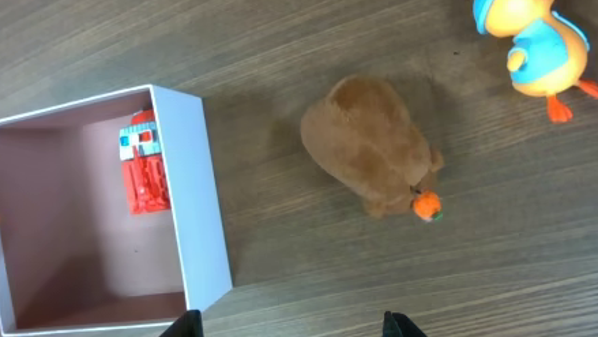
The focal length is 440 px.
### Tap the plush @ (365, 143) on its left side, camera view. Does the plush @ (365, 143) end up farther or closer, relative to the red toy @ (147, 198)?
Farther

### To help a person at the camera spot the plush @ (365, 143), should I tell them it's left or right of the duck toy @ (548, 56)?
Left

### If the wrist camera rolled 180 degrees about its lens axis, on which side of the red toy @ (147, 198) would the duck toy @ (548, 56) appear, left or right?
Left

